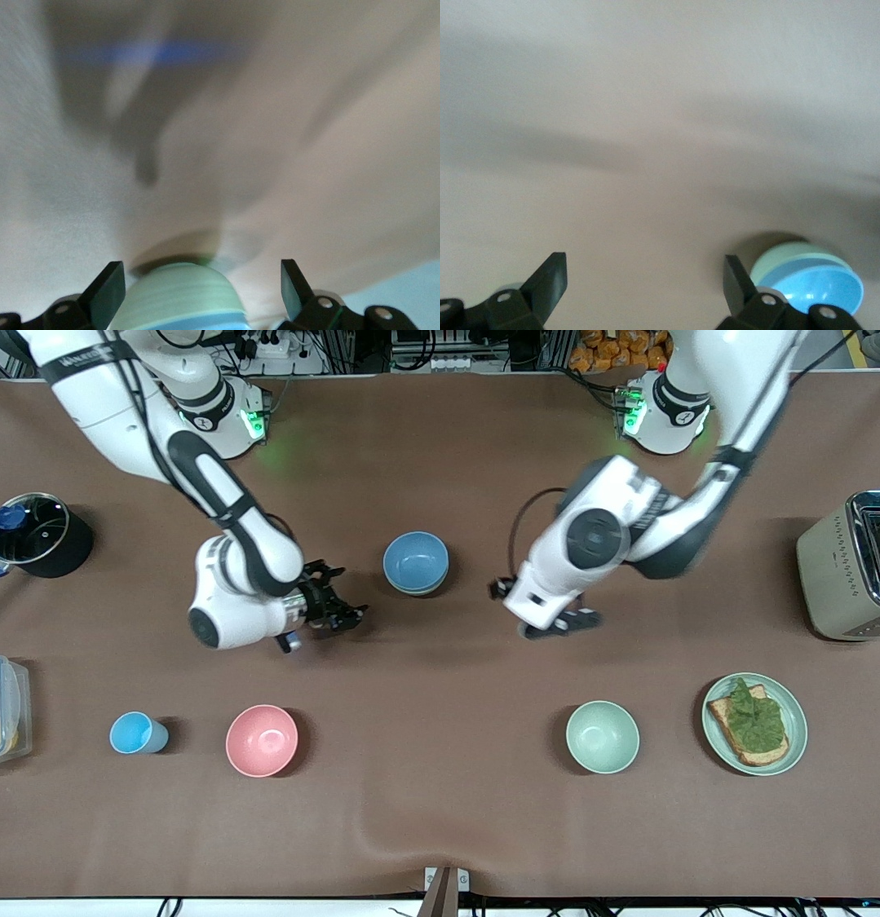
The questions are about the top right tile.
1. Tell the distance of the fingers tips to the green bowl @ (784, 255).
Around 232mm
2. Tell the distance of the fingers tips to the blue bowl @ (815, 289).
Around 318mm
